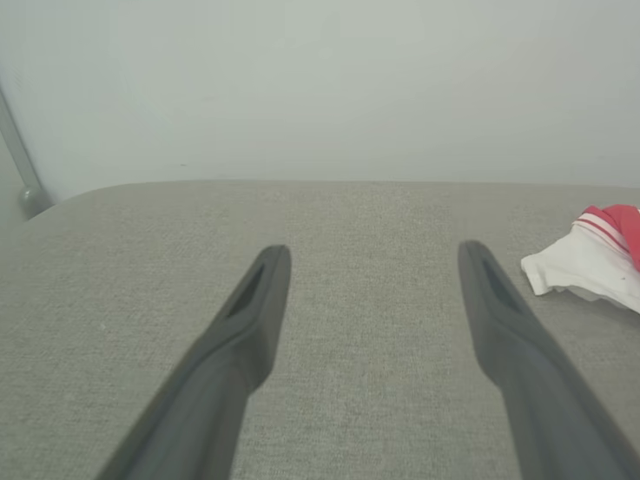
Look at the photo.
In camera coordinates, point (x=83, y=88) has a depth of 28.2 inches.
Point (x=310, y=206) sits 17.1 inches from the camera.
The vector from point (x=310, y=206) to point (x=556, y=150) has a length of 16.9 inches.
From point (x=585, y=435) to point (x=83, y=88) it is 32.3 inches.
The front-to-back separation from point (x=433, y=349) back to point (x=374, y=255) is 3.5 inches.
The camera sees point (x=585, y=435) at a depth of 2.2 inches.
